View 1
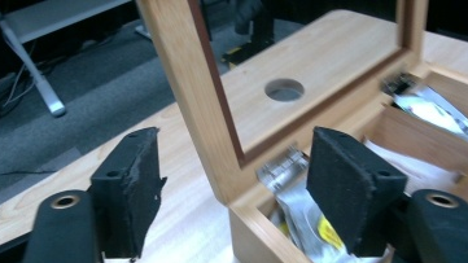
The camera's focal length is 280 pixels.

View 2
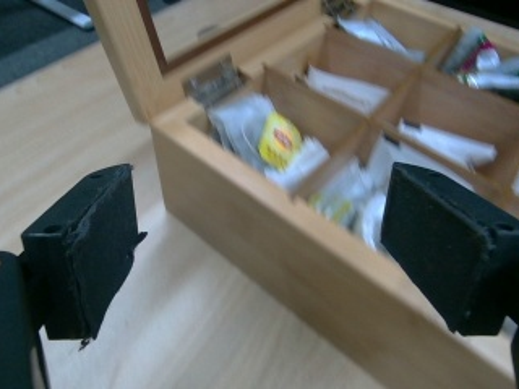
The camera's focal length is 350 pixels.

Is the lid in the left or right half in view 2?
left
